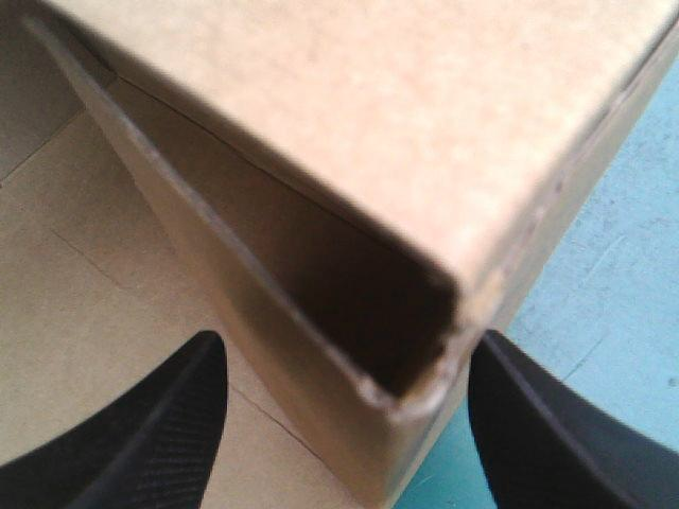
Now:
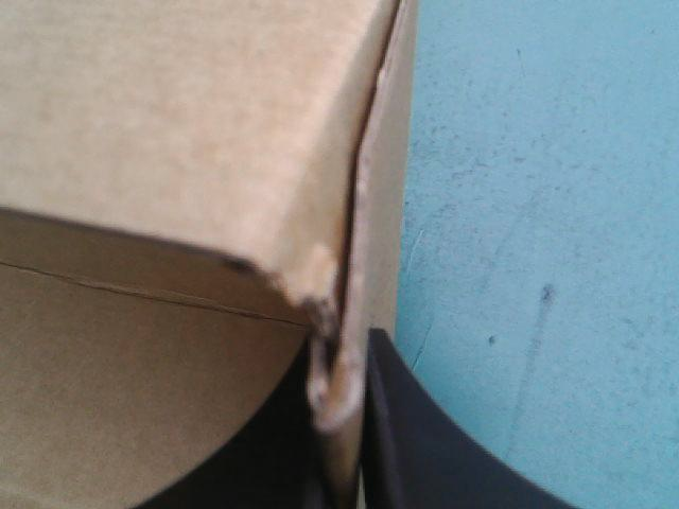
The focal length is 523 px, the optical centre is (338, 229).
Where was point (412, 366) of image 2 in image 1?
[565, 375]
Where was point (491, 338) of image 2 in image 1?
[672, 380]
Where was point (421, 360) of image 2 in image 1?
[580, 373]
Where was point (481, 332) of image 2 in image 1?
[660, 369]
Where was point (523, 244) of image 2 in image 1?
out of view
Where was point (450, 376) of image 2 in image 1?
[609, 404]
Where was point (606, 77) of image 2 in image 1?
out of view
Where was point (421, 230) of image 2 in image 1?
[620, 236]
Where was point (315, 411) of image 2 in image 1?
on the gripper
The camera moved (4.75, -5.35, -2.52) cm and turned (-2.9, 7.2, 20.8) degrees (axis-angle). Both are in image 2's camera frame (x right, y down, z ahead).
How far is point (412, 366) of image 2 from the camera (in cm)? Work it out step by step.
In image 1: (565, 375)
Lens distortion: small
Without the rotation = (565, 375) rotated by (2.9, -7.2, -20.8) degrees = (520, 268)
Shift in x = 520 - 412 = 108 px
Pixels from centre = 520 - 338 = 182 px
Depth = (focal length * move right - pixels from centre * move ahead) / shift = (523 * 4.75 - 182 * (-2.52)) / 108 = (2484.25 - (-458.64)) / 108 = 2942.89 / 108 = 27.2 cm
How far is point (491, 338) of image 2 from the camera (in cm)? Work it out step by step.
In image 1: (672, 380)
Lens distortion: small
Without the rotation = (672, 380) rotated by (2.9, -7.2, -20.8) degrees = (609, 236)
Shift in x = 609 - 491 = 118 px
Pixels from centre = 609 - 338 = 271 px
Depth = (focal length * move right - pixels from centre * move ahead) / shift = (523 * 4.75 - 271 * (-2.52)) / 118 = (2484.25 - (-682.92)) / 118 = 3167.17 / 118 = 26.8 cm
